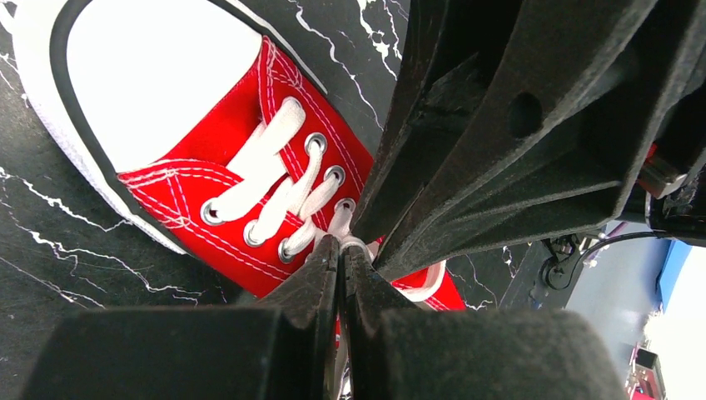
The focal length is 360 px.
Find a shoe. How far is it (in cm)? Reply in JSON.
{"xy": [187, 114], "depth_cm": 10.9}
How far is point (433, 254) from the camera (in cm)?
12.1
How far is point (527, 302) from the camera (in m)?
0.36
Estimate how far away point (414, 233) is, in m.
0.11
